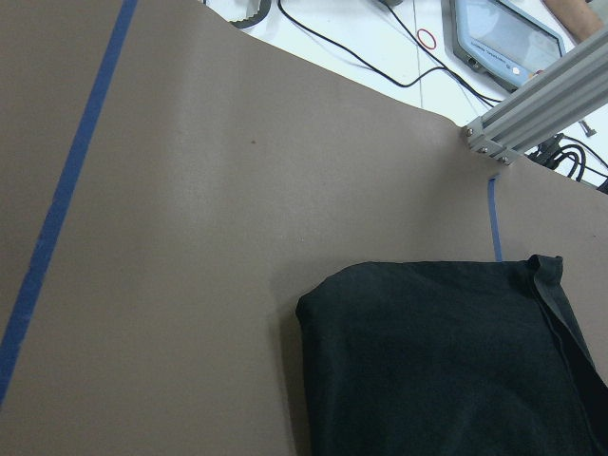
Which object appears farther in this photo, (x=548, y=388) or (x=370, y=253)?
(x=548, y=388)

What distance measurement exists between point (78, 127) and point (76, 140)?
0.033ft

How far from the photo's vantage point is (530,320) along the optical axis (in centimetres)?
43.3

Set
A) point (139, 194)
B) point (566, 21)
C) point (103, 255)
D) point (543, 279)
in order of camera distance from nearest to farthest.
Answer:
point (103, 255), point (139, 194), point (543, 279), point (566, 21)

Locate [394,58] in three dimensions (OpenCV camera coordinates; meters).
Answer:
(0.140, -0.268, 0.688)

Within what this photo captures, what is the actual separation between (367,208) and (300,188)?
68 mm

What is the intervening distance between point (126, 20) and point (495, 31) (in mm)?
710

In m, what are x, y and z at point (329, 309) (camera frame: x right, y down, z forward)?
(0.018, 0.058, 0.324)

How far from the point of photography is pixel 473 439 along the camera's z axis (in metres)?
0.35

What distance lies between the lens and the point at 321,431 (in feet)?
0.96

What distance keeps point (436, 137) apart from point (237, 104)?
0.749 ft

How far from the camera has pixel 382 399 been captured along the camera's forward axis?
325mm

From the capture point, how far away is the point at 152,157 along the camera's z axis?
12.64 inches

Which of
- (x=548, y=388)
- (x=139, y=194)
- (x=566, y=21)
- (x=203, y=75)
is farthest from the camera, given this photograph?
(x=566, y=21)

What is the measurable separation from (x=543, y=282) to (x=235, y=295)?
13.23 inches

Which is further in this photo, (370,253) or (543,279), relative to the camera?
(543,279)

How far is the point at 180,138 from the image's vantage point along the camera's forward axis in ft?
1.11

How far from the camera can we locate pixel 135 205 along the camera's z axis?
30.2 centimetres

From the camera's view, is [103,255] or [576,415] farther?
[576,415]

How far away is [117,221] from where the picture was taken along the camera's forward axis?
0.960 ft

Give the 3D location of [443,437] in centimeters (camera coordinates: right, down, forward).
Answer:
(10.7, 16.0, 34.0)

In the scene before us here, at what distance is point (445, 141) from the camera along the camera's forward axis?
48.7cm

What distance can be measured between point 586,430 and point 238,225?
381 mm
